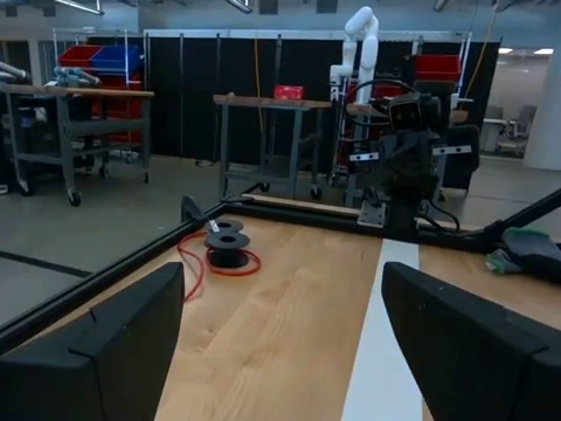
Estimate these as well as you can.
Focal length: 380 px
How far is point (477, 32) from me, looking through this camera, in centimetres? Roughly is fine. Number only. 424
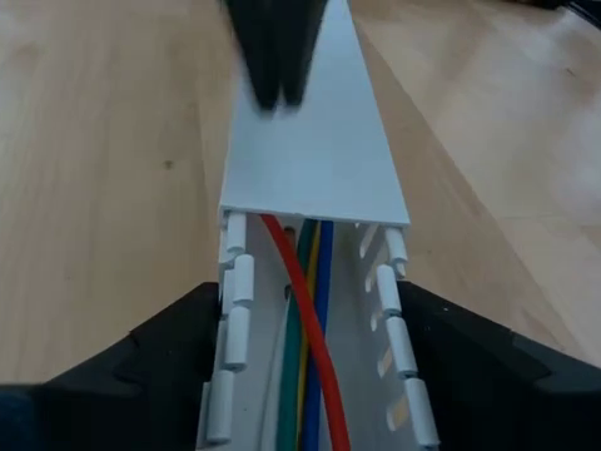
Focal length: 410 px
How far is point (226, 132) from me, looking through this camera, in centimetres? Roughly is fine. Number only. 20
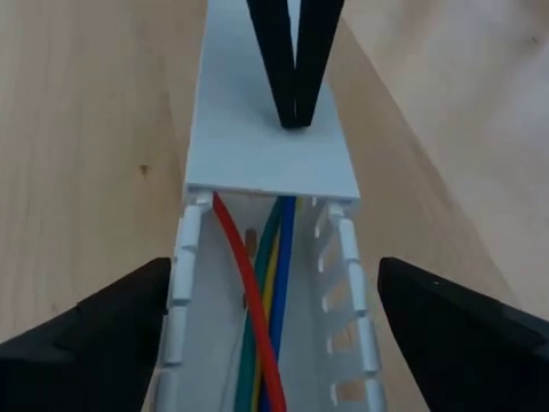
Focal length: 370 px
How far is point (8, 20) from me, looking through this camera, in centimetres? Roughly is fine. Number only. 20
